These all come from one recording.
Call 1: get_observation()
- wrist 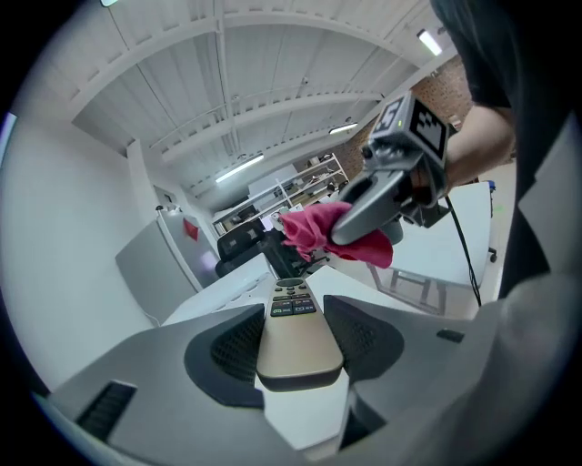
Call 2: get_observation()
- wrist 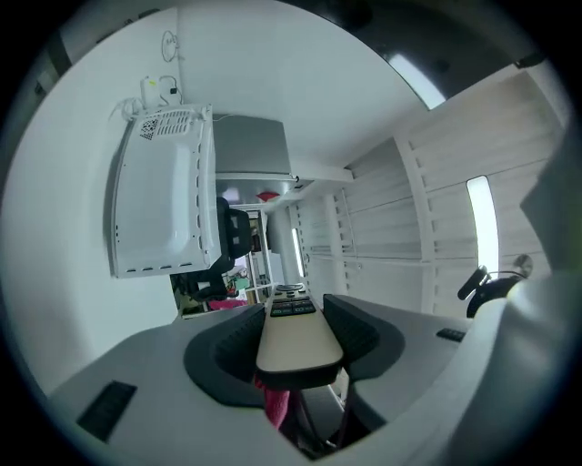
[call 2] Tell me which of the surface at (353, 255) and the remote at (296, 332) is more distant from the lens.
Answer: The surface at (353, 255).
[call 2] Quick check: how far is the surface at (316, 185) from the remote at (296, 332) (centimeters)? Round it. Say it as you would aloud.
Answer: Two hundred three centimetres.
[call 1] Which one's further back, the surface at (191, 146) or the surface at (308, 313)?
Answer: The surface at (191, 146).
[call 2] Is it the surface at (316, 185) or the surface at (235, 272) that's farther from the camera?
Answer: The surface at (316, 185).
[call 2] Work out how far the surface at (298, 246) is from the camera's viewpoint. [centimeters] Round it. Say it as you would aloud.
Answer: Three hundred eighteen centimetres.
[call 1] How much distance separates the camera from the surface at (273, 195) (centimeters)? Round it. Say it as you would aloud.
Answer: Three hundred ninety-six centimetres.
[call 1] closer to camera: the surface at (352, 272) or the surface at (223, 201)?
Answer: The surface at (352, 272).
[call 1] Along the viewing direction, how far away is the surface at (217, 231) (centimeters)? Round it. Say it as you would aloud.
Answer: Two hundred ninety-nine centimetres.
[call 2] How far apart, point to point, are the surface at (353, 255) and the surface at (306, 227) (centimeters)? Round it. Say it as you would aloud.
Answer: One hundred fifty-two centimetres.
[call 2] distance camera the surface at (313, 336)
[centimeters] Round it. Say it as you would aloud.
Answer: Seven centimetres.
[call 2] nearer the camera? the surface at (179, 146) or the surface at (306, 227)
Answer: The surface at (179, 146).
